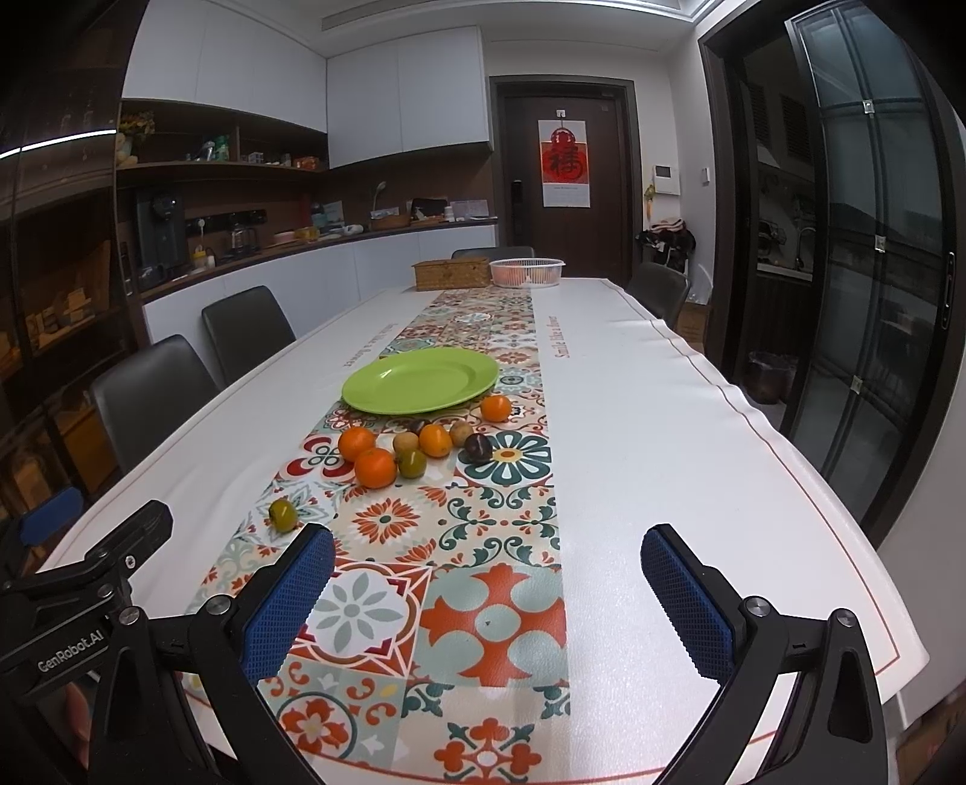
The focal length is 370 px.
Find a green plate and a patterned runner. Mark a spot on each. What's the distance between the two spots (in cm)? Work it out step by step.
Green plate: at (424, 380), depth: about 53.6 cm
Patterned runner: at (427, 660), depth: about 18.6 cm
Gap across the image: about 20.7 cm
Depth gap = 53.6 - 18.6 = 35.0 cm
Distance = sqrt(gap across the image^2 + depth gap^2) = sqrt(20.7^2 + 35.0^2) = 40.7 cm
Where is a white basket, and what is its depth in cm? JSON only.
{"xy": [511, 273], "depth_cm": 118.7}
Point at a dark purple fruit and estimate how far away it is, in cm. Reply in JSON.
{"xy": [477, 451], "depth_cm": 35.3}
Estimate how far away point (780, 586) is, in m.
0.192
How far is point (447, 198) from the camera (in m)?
2.155
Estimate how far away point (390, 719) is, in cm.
15.0
